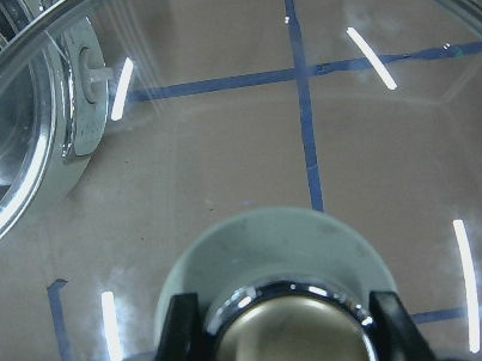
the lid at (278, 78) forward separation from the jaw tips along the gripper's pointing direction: 317 mm
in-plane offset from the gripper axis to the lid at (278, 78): 17 mm to the right / 67 mm up
